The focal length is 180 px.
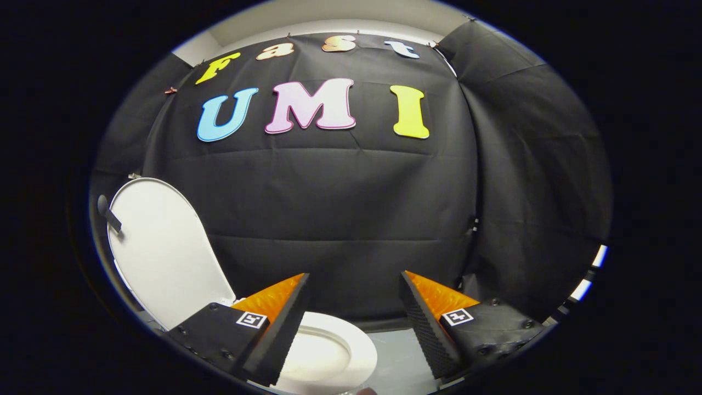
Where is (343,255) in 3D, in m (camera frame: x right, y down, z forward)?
(-0.045, 0.228, 0.674)

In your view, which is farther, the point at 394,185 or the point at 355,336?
the point at 394,185

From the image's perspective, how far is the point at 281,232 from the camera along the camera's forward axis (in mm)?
635

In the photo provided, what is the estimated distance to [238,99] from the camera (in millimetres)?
539

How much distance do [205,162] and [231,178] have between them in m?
0.177

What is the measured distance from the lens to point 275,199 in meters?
0.622

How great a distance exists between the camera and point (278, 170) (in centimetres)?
61.2

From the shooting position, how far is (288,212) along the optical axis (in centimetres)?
63.3

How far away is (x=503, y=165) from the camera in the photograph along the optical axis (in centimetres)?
55.7

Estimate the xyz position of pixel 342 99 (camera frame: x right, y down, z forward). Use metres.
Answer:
(-0.048, -0.484, 0.607)

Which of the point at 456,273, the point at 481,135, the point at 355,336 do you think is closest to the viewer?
the point at 355,336

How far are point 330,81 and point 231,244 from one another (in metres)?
0.890

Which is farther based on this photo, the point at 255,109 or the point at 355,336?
the point at 255,109

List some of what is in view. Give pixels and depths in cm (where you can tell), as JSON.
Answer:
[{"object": "toilet lid", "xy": [161, 249]}, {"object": "black cloth wall", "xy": [340, 219], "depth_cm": 66.1}, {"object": "floor", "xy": [397, 359]}, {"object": "toilet seat", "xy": [359, 351]}]

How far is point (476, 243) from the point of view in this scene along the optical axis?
713mm

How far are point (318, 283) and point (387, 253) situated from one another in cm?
31.9

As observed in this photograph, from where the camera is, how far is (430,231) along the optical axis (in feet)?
2.317

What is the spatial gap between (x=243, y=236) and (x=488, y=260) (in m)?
1.079
